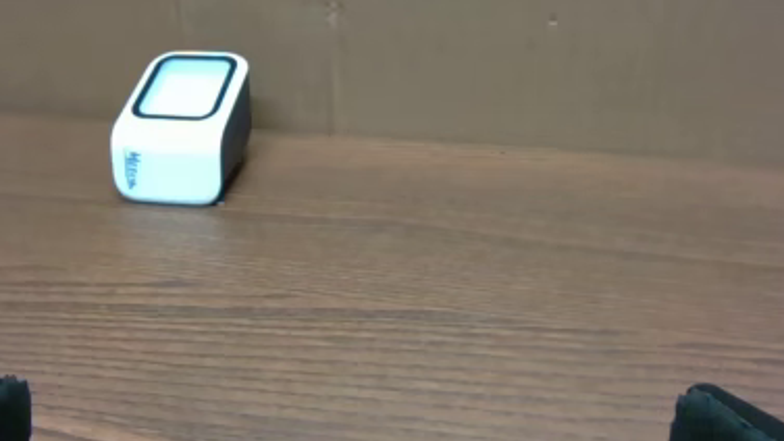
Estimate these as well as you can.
1. Jaw opening for the small white boxy scanner at column 184, row 121, in cm? Reply in plain English.
It's about 11.1 centimeters across.
